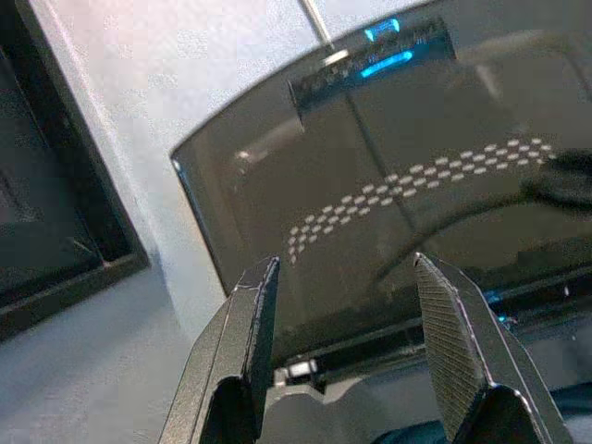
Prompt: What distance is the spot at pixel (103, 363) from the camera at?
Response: 42.4 centimeters

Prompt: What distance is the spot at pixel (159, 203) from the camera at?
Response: 58.3 centimeters

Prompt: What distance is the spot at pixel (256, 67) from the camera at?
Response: 53.0 centimeters

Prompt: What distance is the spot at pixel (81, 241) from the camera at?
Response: 50.3 centimeters

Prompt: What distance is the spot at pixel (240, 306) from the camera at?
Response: 8.3 centimeters

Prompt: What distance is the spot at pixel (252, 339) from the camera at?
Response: 7.5 centimeters

